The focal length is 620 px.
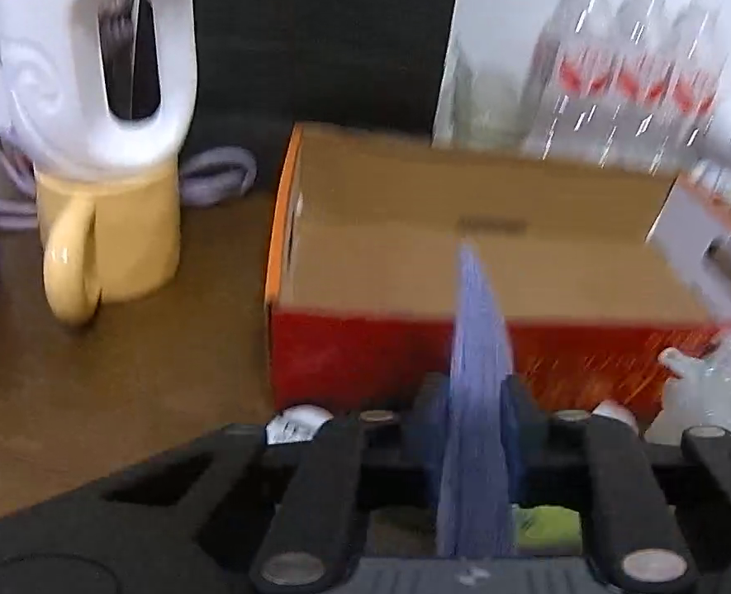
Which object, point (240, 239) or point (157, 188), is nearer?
point (157, 188)

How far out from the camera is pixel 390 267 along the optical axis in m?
0.432

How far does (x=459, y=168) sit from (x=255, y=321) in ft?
0.687

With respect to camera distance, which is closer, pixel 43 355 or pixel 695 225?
pixel 43 355

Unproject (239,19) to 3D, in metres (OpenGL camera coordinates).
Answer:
(-0.106, 0.212, -0.443)

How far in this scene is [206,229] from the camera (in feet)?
1.482

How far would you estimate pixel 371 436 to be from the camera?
0.099 meters

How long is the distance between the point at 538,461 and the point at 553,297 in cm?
34.6

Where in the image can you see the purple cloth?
(477, 344)

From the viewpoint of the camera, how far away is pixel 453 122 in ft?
1.849

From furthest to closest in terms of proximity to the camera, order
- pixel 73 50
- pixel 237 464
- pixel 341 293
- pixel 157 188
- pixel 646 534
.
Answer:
pixel 341 293, pixel 157 188, pixel 73 50, pixel 237 464, pixel 646 534

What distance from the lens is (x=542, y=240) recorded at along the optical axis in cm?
49.1

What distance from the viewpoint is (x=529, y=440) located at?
0.325ft

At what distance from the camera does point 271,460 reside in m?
0.094

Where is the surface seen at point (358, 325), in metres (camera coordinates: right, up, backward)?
(-0.003, -0.012, -0.271)

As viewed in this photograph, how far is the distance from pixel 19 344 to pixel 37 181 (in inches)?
3.68

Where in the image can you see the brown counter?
[66,410]

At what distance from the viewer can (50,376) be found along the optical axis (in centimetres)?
30.3

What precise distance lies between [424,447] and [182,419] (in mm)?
225
